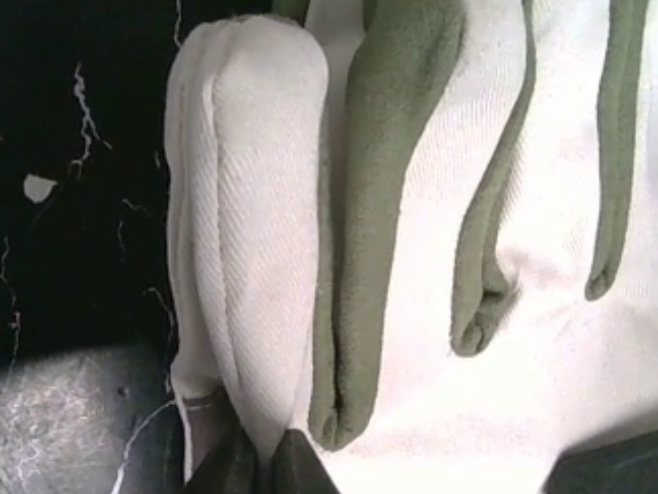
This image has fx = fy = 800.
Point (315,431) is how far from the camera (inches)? 5.6 in
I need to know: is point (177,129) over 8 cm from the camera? yes
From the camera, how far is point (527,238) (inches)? 6.4 in
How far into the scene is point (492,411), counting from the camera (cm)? 18.1 cm
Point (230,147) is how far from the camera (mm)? 111 mm
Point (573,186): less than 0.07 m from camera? no
